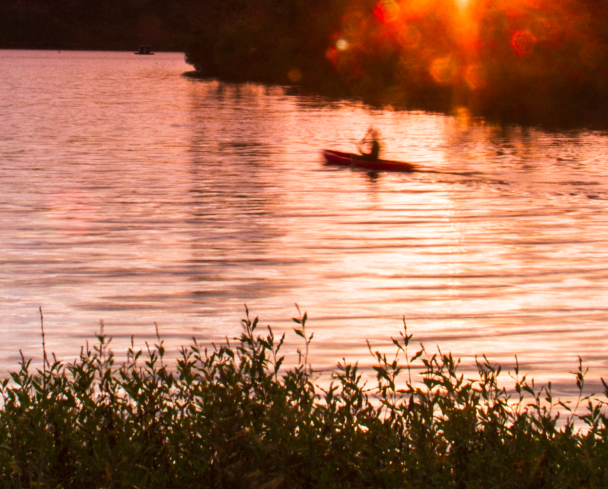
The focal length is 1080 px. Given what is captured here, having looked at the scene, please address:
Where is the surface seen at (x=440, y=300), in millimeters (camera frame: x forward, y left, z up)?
(17307, -2161, -866)

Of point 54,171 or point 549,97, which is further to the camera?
point 549,97

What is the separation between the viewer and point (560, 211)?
27559mm

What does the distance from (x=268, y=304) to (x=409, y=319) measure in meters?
2.32

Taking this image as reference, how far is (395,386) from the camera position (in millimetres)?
10325

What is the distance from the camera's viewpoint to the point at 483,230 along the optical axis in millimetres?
24392

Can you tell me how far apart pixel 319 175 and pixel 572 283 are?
16504mm

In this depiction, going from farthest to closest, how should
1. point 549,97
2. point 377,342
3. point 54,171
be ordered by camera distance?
point 549,97, point 54,171, point 377,342

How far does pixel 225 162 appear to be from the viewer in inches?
1534

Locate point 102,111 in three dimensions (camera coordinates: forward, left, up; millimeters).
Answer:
(67955, 12604, 8353)

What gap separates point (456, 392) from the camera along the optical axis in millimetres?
7592

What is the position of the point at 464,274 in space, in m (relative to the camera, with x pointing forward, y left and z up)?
(19.52, -2.88, -0.53)

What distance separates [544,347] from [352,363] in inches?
104

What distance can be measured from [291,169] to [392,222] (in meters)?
11.5

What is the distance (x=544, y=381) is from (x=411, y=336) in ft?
8.51

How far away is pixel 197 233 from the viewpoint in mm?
23881

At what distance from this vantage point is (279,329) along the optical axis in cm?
1535

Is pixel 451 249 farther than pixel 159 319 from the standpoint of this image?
Yes

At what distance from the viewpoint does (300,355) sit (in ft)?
30.3

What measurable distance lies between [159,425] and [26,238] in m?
16.1

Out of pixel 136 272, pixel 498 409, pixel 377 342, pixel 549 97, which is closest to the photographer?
pixel 498 409

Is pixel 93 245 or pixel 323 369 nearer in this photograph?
pixel 323 369

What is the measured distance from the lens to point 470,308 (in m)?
16.6
